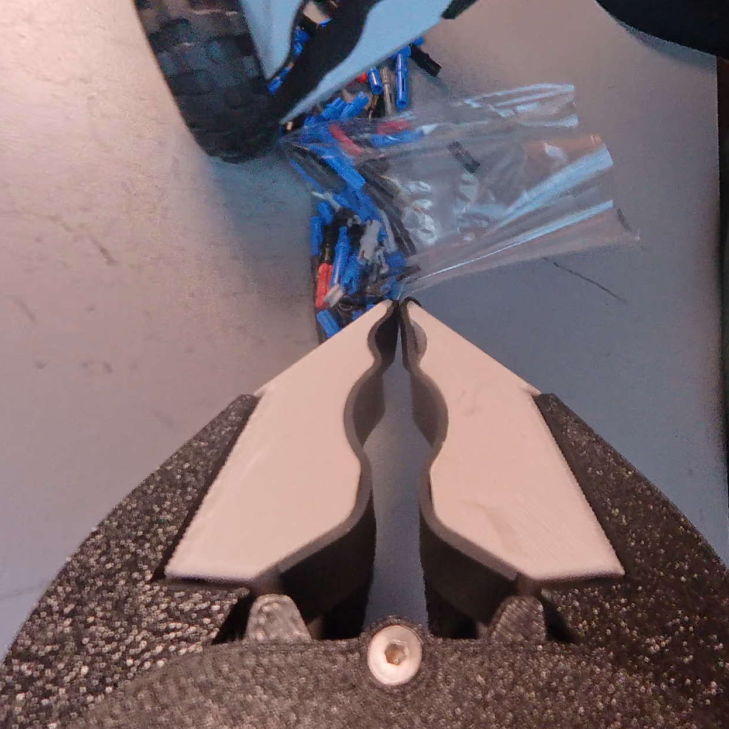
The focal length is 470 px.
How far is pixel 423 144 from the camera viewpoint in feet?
0.632

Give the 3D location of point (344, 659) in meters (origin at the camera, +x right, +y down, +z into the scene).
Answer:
(-0.002, 0.032, 0.053)

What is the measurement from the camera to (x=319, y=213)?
0.173 m

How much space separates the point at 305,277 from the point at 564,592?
132mm

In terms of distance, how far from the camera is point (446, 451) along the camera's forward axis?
83mm

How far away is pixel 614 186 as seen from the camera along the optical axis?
0.226 metres

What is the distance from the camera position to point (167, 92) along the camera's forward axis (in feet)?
0.556

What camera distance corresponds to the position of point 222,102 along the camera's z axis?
135mm

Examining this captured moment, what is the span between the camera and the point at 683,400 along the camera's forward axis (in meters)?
0.206

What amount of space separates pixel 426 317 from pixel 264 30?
93mm

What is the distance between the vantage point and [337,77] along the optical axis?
5.90 inches

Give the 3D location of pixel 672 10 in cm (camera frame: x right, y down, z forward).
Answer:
(18.2, -20.8, 25.6)

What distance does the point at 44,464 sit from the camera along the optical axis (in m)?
0.134

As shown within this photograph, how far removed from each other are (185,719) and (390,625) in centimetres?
2.3

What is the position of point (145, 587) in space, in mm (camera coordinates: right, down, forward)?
(-28, 30, 66)
